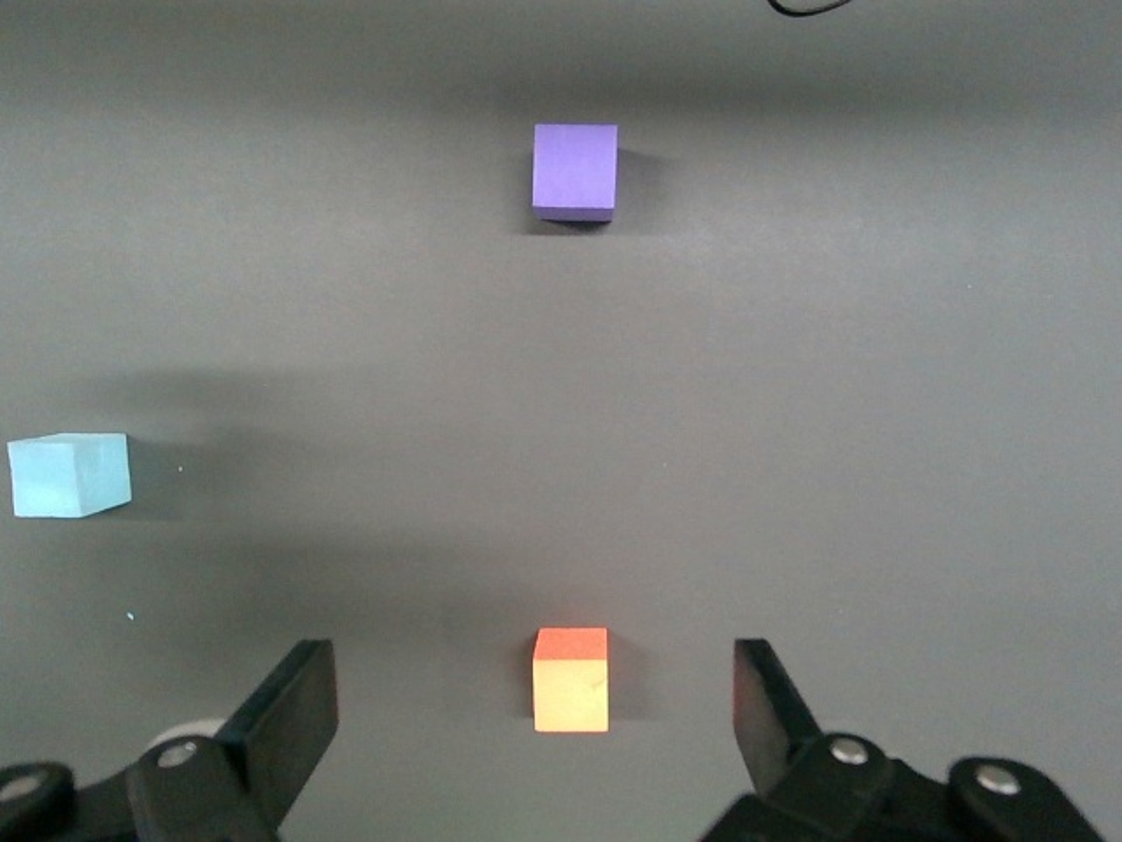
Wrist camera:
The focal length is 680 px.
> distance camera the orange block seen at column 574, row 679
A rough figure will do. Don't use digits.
fifty-five centimetres
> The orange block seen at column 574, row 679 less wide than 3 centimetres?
no
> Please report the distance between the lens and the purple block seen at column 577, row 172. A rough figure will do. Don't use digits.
fifty centimetres
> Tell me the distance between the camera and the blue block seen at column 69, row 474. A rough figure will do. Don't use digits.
fifty-five centimetres
